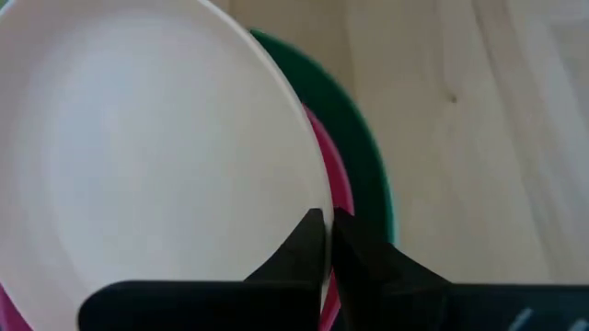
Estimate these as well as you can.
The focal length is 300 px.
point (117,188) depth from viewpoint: 141 millimeters
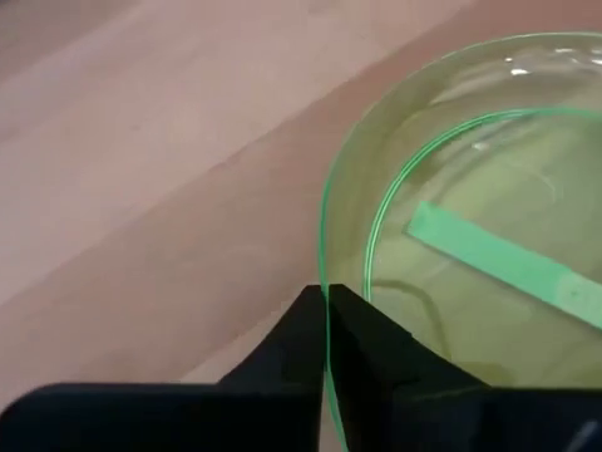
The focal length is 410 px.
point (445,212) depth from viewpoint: 131 millimeters
